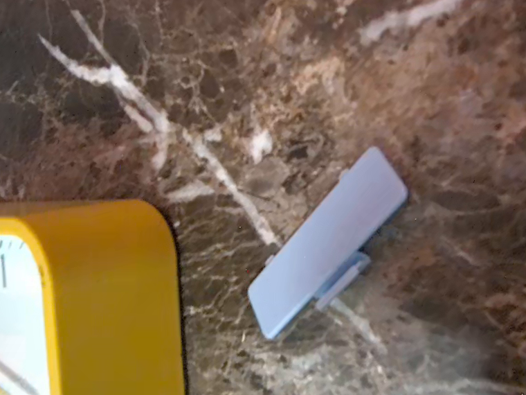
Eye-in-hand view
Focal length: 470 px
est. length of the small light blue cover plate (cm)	5.7
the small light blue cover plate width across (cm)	1.7
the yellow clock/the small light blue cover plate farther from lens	yellow clock
